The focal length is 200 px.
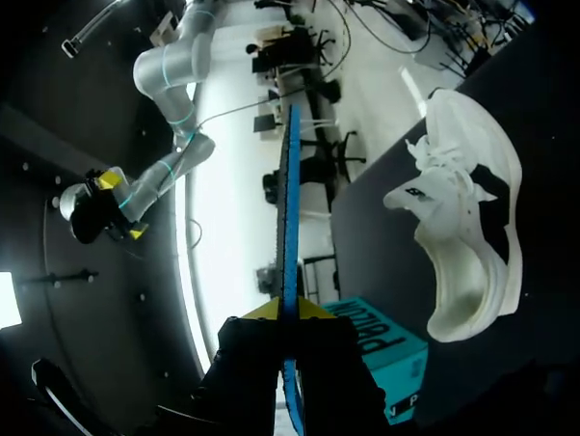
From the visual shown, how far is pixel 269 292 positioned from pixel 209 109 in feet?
11.840

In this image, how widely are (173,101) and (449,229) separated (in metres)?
0.567

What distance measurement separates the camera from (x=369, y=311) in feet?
1.670

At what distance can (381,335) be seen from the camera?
35.8 cm

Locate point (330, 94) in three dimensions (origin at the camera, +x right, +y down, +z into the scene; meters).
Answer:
(0.557, -1.691, 2.372)

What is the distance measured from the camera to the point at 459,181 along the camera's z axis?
0.135 m

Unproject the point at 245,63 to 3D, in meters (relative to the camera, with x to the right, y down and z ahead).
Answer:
(-1.043, -3.624, 3.673)

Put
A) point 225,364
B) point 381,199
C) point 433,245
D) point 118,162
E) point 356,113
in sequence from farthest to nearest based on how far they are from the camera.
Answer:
point 118,162 > point 356,113 > point 381,199 > point 433,245 > point 225,364

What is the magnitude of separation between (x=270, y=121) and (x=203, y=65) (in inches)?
119.02

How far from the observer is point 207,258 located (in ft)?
10.412

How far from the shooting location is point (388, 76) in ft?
4.065

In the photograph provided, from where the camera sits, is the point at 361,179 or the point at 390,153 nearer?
the point at 390,153

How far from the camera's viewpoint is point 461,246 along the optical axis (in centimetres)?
14.4

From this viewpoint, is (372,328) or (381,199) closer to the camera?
(372,328)

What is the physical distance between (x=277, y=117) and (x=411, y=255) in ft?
11.109

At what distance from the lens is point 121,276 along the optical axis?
2.106 meters

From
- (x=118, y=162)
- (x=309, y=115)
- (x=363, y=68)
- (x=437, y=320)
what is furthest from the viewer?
(x=309, y=115)

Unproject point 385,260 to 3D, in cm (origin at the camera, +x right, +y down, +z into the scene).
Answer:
(23.9, 10.6, 46.0)

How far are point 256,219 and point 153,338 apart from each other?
279.3cm

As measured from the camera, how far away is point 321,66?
272.2 centimetres

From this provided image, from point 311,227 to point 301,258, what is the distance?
0.536m

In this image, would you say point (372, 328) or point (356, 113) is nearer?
point (372, 328)

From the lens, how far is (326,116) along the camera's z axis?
122.70 inches
